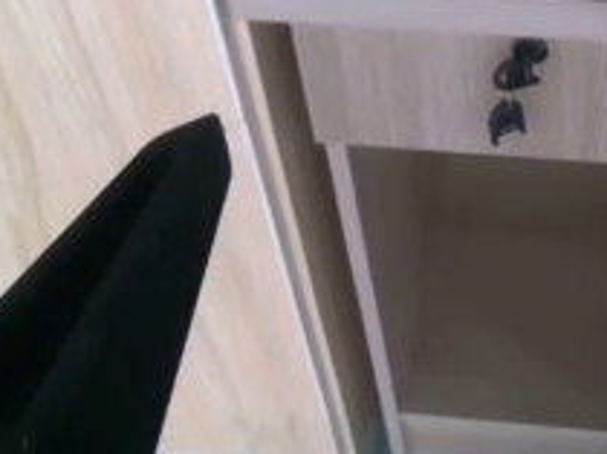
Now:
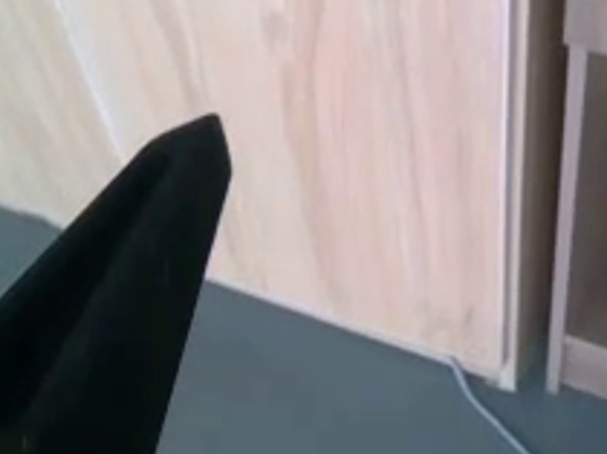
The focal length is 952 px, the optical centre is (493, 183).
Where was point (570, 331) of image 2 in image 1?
[404, 409]
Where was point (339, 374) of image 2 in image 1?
out of view
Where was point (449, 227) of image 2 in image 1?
[244, 343]
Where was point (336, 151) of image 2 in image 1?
hidden
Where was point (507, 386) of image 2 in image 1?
out of view
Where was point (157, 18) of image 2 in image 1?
out of view
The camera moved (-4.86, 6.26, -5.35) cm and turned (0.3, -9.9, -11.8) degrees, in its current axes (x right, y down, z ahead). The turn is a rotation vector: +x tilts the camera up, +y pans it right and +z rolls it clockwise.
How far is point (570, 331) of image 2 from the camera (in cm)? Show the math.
In image 1: (404, 409)
Lens distortion: small
With the camera's turn undone = (404, 409) rotated by (-0.3, 9.9, 11.8) degrees = (523, 407)
Shift in y = 407 - 331 = 76 px
Pixels from centre = 407 - 183 = 224 px
Depth = (focal length · move down - pixels from centre · move ahead) / shift = (952 · 6.26 - 224 · (-5.35)) / 76 = (5959.52 - (-1198.4)) / 76 = 7157.92 / 76 = 94.2 cm
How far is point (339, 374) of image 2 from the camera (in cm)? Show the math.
In image 1: out of view, so can't triangulate
Depth ≈ 105.3 cm
